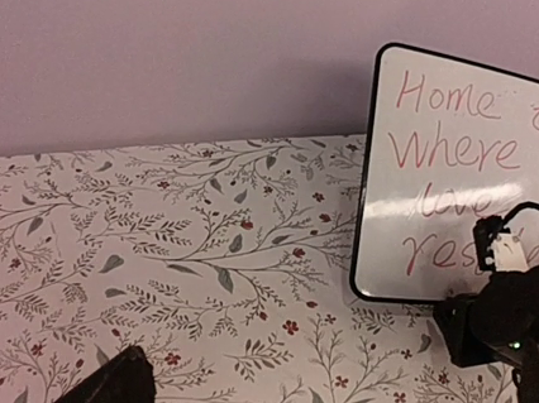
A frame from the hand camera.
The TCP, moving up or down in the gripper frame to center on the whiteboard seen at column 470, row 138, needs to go 10.8 cm down.
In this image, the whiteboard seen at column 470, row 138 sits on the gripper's right.
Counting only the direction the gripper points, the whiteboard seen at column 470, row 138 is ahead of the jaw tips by 40.0 cm.
